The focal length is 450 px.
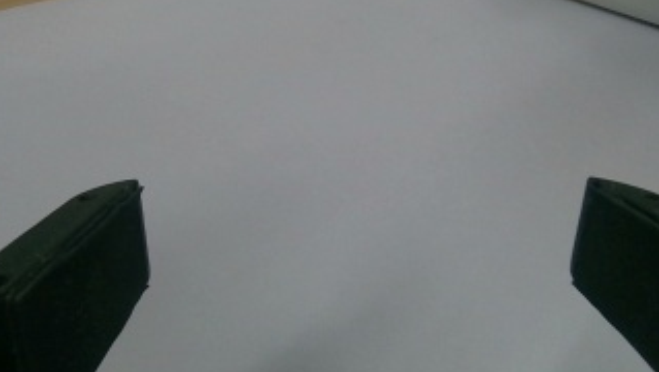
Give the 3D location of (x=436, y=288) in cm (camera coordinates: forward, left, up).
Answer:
(16.9, -4.0, -3.8)

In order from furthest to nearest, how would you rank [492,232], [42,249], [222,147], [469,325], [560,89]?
[560,89]
[222,147]
[492,232]
[469,325]
[42,249]

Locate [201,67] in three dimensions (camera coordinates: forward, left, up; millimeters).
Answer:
(269, 79, 73)

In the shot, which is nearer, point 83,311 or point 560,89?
point 83,311

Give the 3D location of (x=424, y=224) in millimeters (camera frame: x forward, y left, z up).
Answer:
(192, -40, -16)

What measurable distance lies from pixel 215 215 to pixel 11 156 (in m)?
0.11

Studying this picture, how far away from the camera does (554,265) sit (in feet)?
0.59

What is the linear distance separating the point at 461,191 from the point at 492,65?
12.6cm

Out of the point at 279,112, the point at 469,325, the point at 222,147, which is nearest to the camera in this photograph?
the point at 469,325

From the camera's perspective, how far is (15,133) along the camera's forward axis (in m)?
0.21

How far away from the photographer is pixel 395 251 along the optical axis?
180mm

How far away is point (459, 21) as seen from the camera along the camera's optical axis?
0.34 metres

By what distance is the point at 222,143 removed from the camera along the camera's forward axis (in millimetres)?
220

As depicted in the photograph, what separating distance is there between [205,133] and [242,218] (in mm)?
61

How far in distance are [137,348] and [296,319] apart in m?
0.05

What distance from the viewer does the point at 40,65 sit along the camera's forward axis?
0.26 metres

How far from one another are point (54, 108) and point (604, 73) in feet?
1.09

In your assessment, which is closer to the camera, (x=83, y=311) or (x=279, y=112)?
(x=83, y=311)

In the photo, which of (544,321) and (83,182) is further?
(83,182)

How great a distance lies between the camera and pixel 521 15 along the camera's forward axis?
1.150 feet

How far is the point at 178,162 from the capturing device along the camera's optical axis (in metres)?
0.21

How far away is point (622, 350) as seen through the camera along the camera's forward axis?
157 mm

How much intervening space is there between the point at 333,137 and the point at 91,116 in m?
0.13
